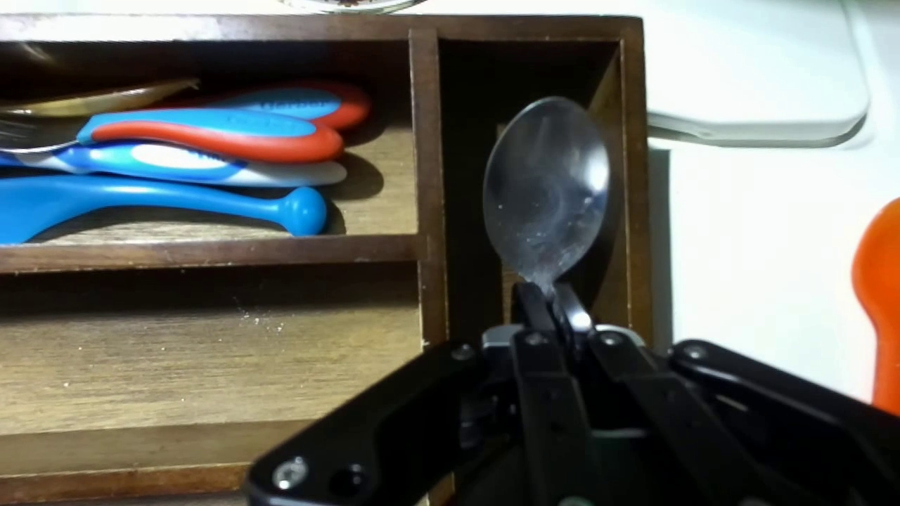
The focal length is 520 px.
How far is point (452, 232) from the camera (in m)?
0.21
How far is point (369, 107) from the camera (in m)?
0.20
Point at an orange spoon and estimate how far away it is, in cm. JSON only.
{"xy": [876, 262], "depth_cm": 22.6}
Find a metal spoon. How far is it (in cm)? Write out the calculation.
Location: (548, 162)
Endpoints: (498, 253), (595, 124)
Size in pixels = √((595 - 498)² + (253 - 124)²) = 161 px
Physical size ≈ 5.3 cm
Distance from the camera = focal length × physical size / size in pixels = 520 × 5.3 / 161 = 17.1 cm
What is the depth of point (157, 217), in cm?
20.0
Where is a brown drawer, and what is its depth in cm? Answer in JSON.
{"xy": [198, 325], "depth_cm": 20.3}
